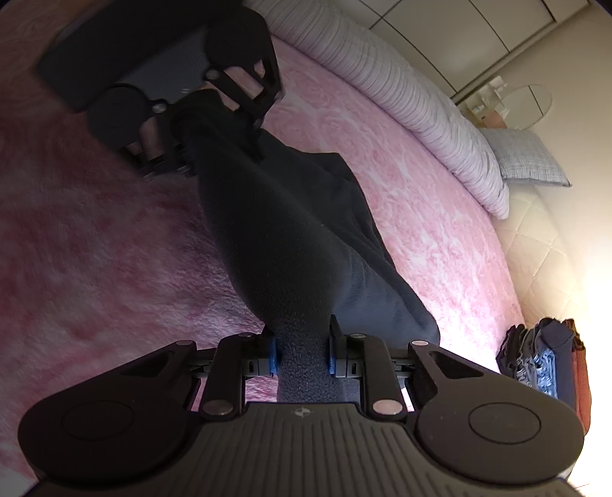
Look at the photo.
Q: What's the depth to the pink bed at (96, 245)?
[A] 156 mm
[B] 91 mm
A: A
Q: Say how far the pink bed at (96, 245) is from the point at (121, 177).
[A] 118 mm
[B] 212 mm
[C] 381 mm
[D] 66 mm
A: D
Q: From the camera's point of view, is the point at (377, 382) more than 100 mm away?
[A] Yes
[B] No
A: B
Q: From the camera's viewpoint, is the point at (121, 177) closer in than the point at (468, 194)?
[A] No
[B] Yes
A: B
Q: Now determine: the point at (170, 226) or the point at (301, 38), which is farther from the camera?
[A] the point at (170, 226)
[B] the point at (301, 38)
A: B
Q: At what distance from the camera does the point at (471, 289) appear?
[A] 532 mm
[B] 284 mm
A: A
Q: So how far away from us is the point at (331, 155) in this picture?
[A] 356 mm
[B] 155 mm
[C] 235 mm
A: A
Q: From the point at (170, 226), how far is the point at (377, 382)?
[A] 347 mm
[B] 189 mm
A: B
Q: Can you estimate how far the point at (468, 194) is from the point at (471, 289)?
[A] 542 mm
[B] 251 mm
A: A
